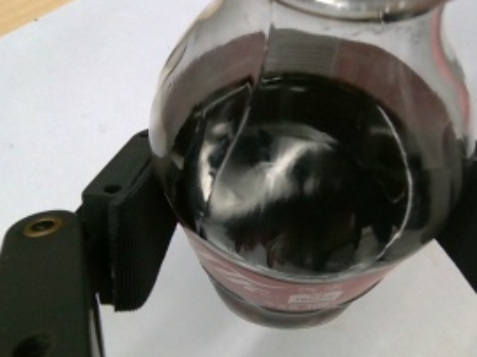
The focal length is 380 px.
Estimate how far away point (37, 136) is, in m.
0.28
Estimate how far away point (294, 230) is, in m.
0.07
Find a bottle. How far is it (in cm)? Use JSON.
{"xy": [313, 142], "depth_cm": 6.6}
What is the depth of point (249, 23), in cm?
6.5
